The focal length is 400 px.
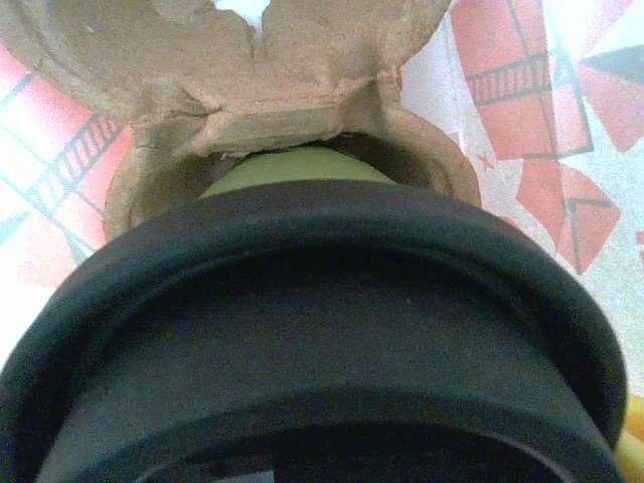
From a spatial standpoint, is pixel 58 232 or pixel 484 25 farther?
pixel 58 232

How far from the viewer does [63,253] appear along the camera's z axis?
0.572 feet

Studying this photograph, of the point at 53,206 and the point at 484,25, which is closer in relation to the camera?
the point at 484,25

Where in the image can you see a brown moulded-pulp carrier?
[252, 91]

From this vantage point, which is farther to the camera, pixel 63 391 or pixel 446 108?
pixel 446 108

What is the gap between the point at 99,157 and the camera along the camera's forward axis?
15.3 centimetres

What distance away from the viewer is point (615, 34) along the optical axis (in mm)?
129

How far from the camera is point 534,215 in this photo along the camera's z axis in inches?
6.35

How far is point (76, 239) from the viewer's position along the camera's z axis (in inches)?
6.73

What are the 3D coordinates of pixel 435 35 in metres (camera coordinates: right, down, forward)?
(0.039, -0.069, 0.130)

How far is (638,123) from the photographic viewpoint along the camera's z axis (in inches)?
5.61

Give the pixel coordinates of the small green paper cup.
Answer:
(302, 166)

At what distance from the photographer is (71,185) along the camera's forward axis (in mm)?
159

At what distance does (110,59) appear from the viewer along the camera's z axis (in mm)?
102

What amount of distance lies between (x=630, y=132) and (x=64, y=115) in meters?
0.209

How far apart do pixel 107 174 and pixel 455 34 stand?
13.8cm

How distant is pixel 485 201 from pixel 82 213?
0.548ft

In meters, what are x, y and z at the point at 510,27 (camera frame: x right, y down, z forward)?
(0.064, -0.071, 0.129)

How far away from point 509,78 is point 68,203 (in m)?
0.177
